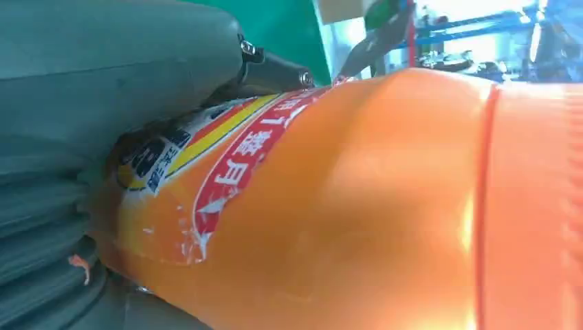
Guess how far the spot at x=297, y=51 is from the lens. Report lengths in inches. About 26.3 inches from the camera.
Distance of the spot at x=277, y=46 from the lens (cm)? That's 58.8 centimetres.
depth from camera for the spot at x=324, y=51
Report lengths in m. Roughly 0.808 metres.
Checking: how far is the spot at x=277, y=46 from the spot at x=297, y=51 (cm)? They're about 9.3 centimetres apart.
